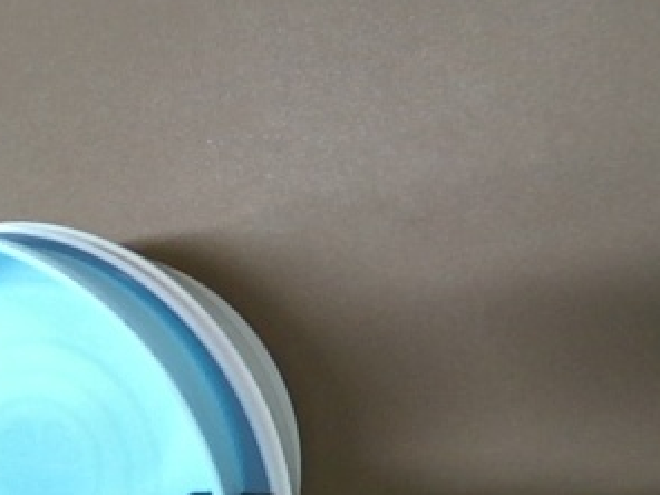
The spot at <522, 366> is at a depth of 20.0 centimetres.
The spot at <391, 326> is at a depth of 20.7 centimetres.
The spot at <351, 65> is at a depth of 20.6 centimetres.
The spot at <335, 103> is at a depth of 20.8 centimetres.
